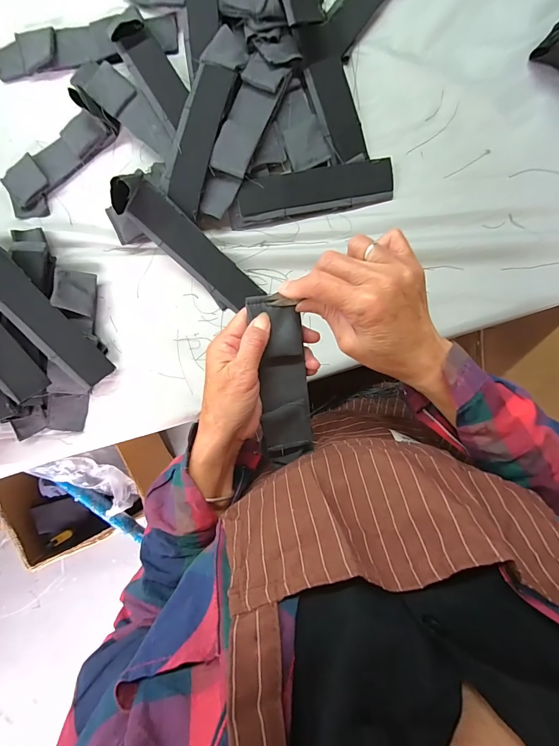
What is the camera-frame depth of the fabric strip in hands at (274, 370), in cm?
31.2
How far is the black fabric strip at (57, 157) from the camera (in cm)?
42.5
